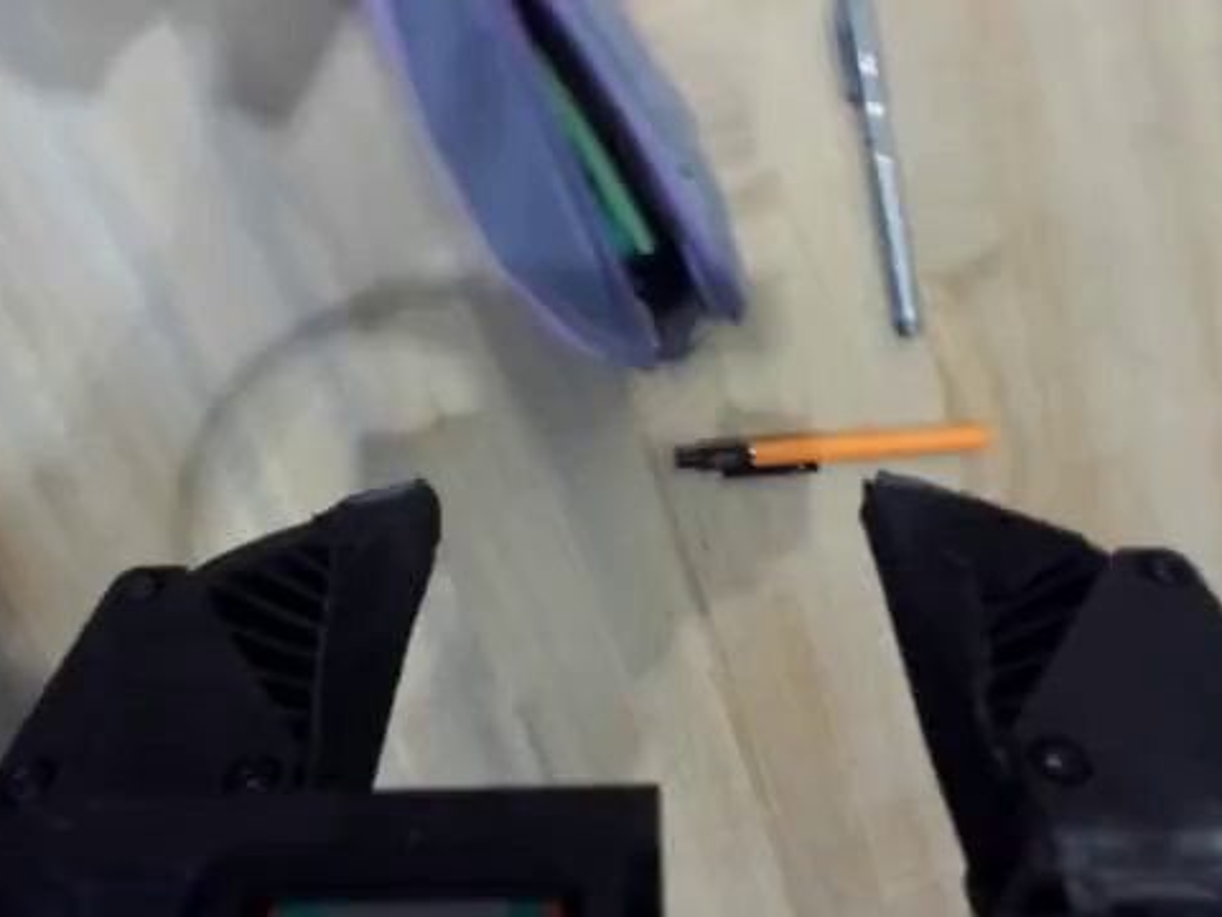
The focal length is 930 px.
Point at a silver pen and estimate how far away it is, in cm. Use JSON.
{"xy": [902, 291], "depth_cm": 39.9}
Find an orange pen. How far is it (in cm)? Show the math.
Position in the image: (749, 457)
Endpoints: (675, 460), (988, 442)
Apparent span = sqrt((988 - 675)^2 + (460 - 442)^2) = 314 px
Physical span ≈ 14.3 cm
Distance = focal length * physical span / apparent span = 930 * 14.3 / 314 = 42.4 cm
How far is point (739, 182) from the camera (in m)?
0.39
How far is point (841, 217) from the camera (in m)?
0.40
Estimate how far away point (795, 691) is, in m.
0.44
